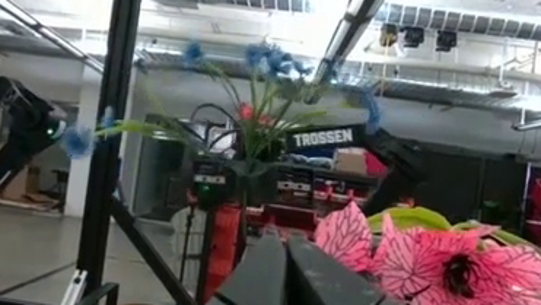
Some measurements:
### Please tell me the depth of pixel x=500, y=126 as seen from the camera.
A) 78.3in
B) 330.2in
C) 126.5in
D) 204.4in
D

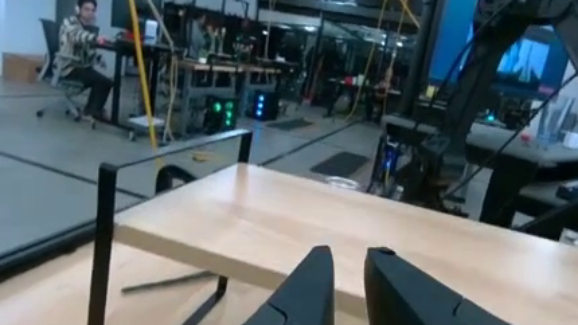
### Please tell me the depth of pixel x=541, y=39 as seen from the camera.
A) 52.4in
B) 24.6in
A

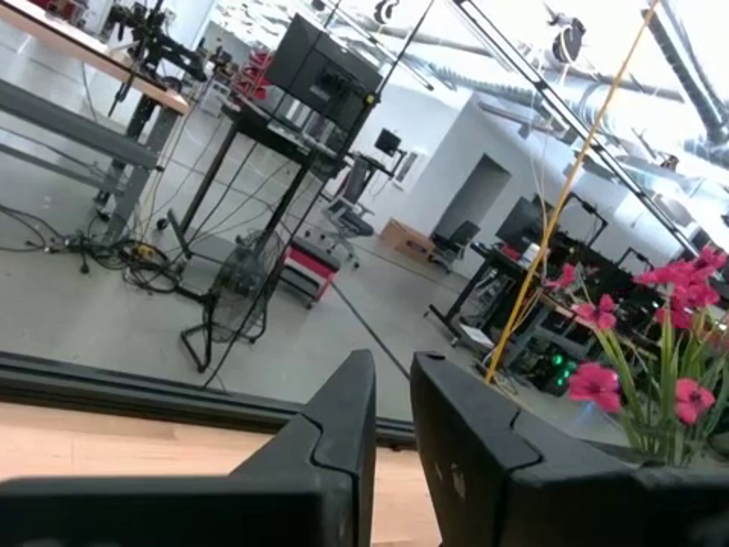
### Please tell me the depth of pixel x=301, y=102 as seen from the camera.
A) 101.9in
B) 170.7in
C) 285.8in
A

